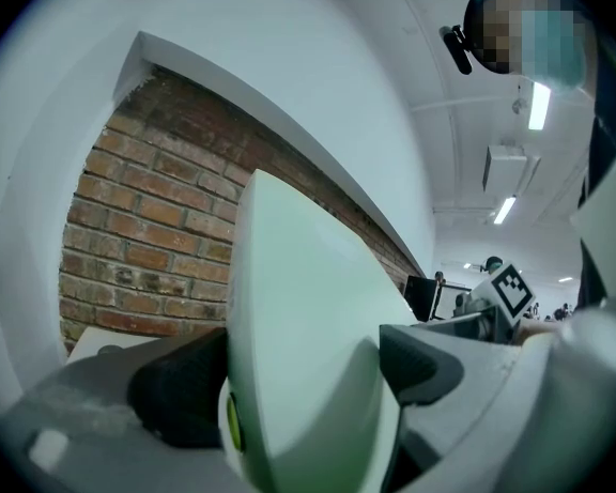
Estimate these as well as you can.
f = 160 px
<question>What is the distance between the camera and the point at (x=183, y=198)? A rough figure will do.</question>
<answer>Around 33 cm</answer>
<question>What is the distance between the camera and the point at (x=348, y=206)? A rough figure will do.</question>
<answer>Around 82 cm</answer>
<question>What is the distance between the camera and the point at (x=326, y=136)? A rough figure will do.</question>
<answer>Around 45 cm</answer>
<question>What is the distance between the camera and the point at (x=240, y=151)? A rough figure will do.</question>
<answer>Around 41 cm</answer>
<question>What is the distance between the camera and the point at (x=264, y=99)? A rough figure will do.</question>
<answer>Around 31 cm</answer>
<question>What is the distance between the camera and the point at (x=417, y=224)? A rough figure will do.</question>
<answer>Around 151 cm</answer>
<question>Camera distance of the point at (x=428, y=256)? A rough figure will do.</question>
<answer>Around 244 cm</answer>
